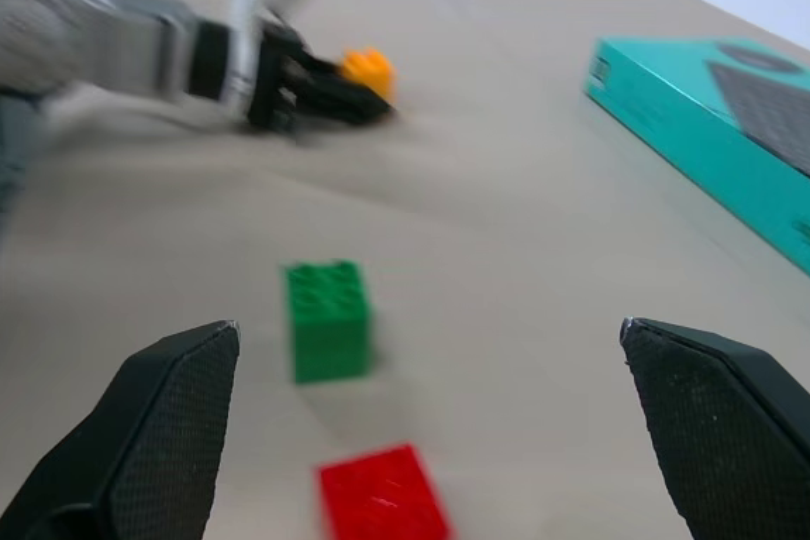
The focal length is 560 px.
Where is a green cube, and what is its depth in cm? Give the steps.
Position in the image: (327, 298)
Opposite edges: (326, 263), (334, 378)
Apparent size = √((334 − 326)² + (378 − 263)²) = 115 px
Physical size ≈ 4.5 cm
Depth = focal length × physical size / apparent size = 560 × 4.5 / 115 = 21.9 cm
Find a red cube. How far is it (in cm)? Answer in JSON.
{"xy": [388, 526], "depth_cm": 14.1}
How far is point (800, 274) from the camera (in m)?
0.299
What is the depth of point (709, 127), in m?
0.349
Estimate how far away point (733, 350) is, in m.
0.076
